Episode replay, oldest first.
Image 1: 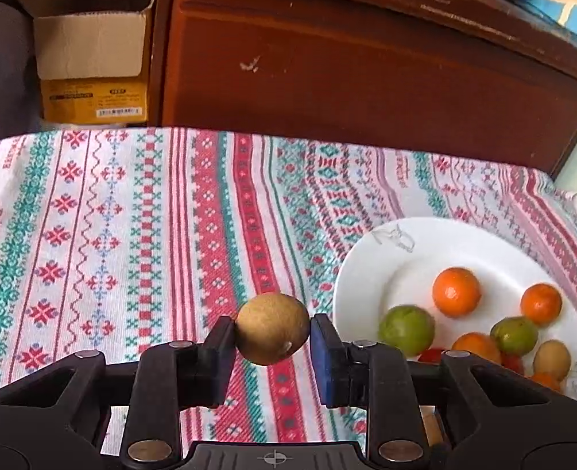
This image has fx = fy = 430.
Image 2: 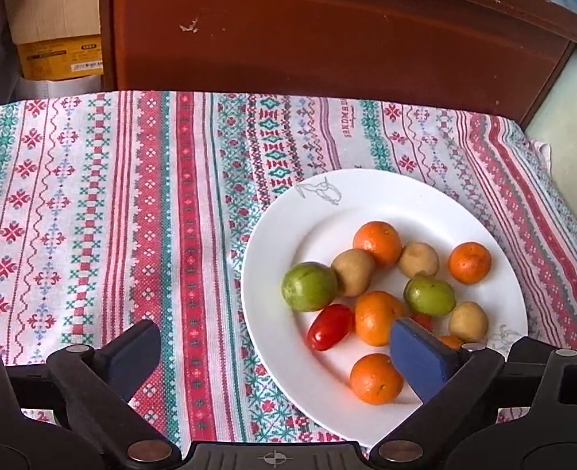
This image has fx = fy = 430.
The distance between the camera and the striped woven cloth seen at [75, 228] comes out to 0.27 m.
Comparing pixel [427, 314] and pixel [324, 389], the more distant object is pixel [427, 314].
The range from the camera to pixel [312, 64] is 0.35 m.
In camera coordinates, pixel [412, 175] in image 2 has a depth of 0.36 m.
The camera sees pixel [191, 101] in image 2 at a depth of 0.33 m.
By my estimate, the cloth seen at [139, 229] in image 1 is 0.26 m from the camera.
